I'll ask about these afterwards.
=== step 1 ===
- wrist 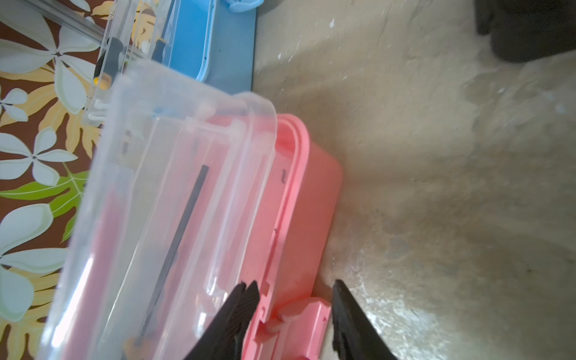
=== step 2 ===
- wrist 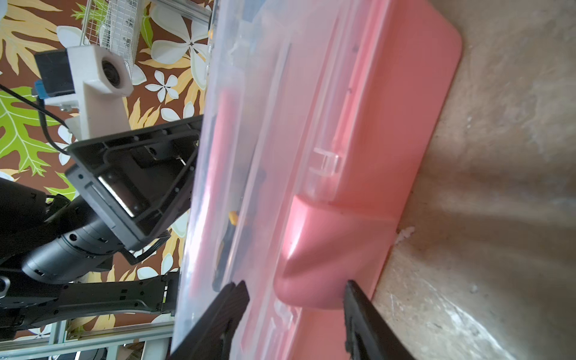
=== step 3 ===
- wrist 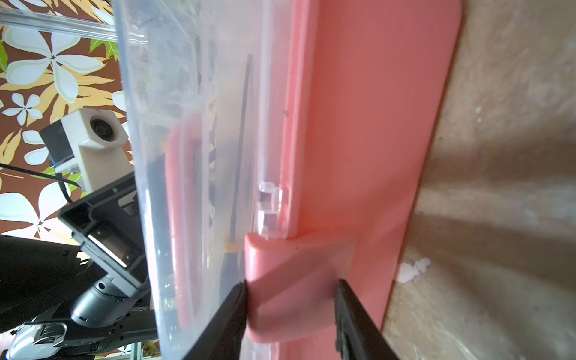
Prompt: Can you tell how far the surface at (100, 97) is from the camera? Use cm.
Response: 70.0

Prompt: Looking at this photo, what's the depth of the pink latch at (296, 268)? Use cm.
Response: 8.3

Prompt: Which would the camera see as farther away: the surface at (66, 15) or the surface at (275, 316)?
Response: surface at (66, 15)

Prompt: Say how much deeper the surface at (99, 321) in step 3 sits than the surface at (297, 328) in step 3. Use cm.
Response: 10.8

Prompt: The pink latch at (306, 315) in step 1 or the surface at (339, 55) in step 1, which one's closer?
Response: pink latch at (306, 315) in step 1

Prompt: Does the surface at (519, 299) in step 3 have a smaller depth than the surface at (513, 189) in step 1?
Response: Yep.

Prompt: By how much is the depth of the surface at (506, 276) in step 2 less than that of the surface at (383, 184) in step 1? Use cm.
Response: 6.1

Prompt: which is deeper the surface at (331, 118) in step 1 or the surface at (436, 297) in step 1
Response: surface at (331, 118) in step 1

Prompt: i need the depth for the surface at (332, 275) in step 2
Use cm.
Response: 10.0

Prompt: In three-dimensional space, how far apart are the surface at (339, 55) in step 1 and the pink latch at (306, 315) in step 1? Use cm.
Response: 21.4

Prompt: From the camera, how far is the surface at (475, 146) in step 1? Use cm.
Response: 12.3

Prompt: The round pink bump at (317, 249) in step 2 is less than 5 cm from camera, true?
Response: Nope.

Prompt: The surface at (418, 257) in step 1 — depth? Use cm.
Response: 13.0

